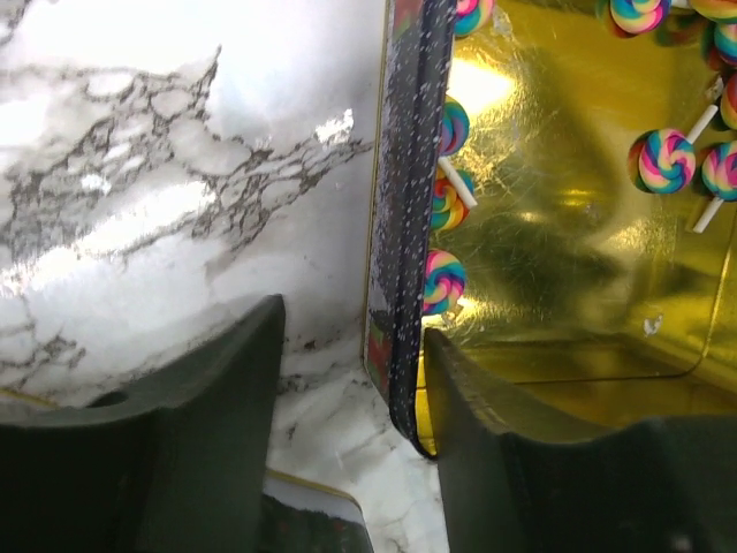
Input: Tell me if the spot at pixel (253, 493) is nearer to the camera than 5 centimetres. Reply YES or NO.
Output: NO.
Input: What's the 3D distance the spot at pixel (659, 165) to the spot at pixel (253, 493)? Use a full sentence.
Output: Between the spot at pixel (659, 165) and the spot at pixel (253, 493), the distance is 19.1 centimetres.
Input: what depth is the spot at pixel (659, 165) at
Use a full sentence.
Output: The z-distance from the camera to the spot at pixel (659, 165) is 18.2 centimetres.
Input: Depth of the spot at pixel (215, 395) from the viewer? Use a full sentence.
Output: In this image, the depth of the spot at pixel (215, 395) is roughly 8.9 centimetres.
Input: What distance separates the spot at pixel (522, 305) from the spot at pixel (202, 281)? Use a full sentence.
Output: The straight-line distance between the spot at pixel (522, 305) and the spot at pixel (202, 281) is 12.5 centimetres.
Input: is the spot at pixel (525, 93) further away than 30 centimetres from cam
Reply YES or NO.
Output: NO.
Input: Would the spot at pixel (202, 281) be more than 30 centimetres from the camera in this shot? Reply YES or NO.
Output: NO.
